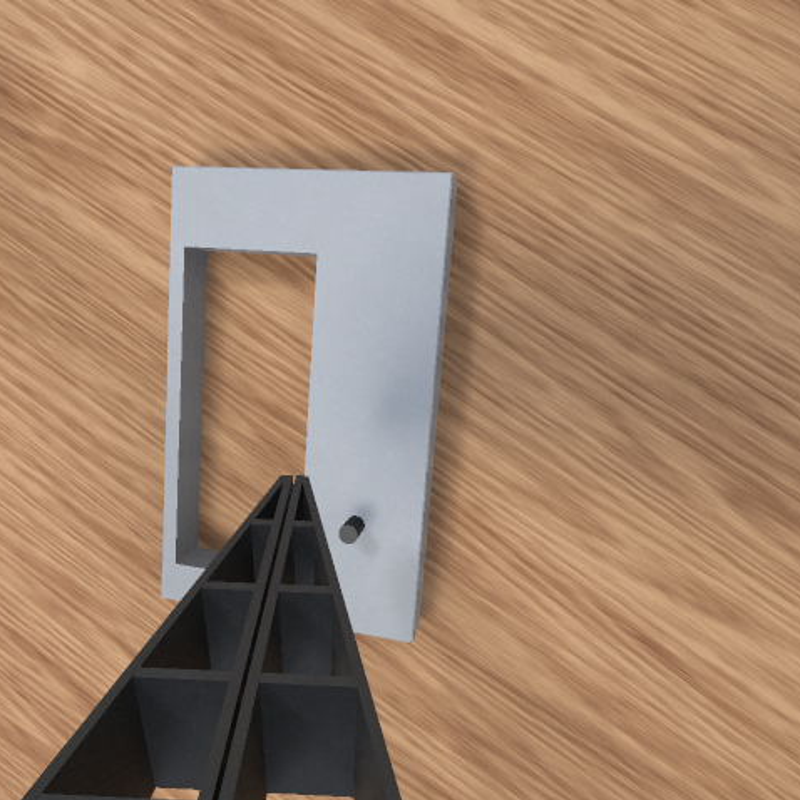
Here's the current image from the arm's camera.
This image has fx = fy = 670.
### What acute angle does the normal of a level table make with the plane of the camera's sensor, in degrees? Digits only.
78

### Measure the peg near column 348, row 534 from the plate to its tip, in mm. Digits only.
10

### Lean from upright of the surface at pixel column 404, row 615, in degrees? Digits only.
89

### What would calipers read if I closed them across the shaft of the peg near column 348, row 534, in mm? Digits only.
6

